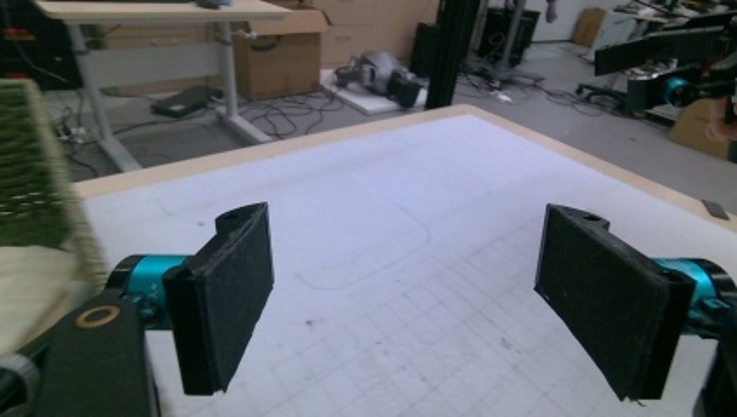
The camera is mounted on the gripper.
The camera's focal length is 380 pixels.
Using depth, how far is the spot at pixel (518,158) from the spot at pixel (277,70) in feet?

~7.0 feet

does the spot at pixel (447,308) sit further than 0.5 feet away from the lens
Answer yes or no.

yes

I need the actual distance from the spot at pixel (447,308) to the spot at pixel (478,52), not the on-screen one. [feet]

~12.4 feet

